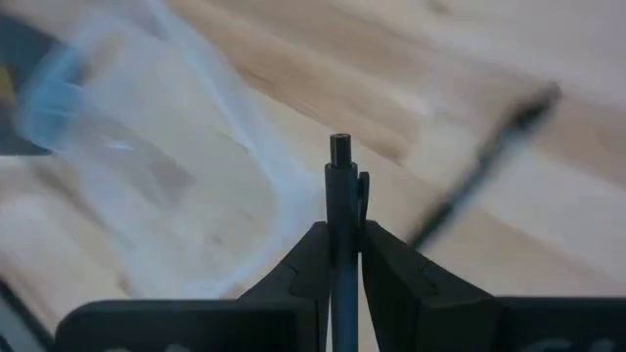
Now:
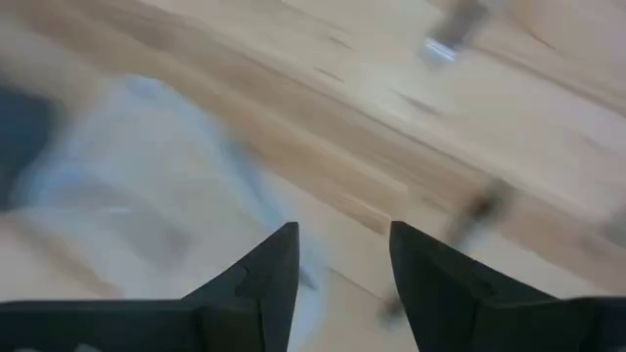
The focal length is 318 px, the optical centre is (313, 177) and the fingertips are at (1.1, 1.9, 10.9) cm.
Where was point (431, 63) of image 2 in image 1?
out of view
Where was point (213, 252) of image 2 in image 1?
[211, 194]
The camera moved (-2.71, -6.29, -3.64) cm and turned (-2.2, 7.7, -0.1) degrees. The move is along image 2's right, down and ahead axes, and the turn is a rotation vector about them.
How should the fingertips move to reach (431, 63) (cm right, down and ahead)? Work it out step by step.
Match in image 1: out of view, so can't triangulate
Estimated depth ≈ 24.3 cm
Right of the camera = (x − centre x) × depth / focal length = (431 − 313) × 24.3 / 318 = 9.0 cm
Down from the camera = (y − centre y) × depth / focal length = (63 − 177) × 24.3 / 318 = -8.7 cm
From the fingertips = (right, down, depth) − fingertips = (9.0, -8.7, 24.3) − (1.1, 1.9, 10.9) = (7.9, -10.6, 13.4) cm
Is that point where the fingertips would close? no
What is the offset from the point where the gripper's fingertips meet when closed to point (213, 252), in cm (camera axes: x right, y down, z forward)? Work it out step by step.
Match in image 1: (211, 194)
Lens distortion: small
With the camera's turn undone = (211, 194) rotated by (2.2, -7.7, 0.1) degrees = (162, 182)
Disparity in y = 182 − 252 = -70 px
Pixels from centre = 182 − 177 = 5 px
Depth = (focal length × move down − pixels from centre × move ahead) / disparity = (318 × (-6.29) − 5 × (-3.64)) / (-70) = (-2000.22 − (-18.2)) / (-70) = -1982.02 / (-70) = 28.3 cm
Right of the camera = (x − centre x) × depth / focal length = (213 − 313) × 28.3 / 318 = -8.9 cm
Down from the camera = (y − centre y) × depth / focal length = (252 − 177) × 28.3 / 318 = 6.7 cm
From the fingertips = (right, down, depth) − fingertips = (-8.9, 6.7, 28.3) − (1.1, 1.9, 10.9) = (-10.0, 4.8, 17.4) cm
Is that point where the fingertips would close? no
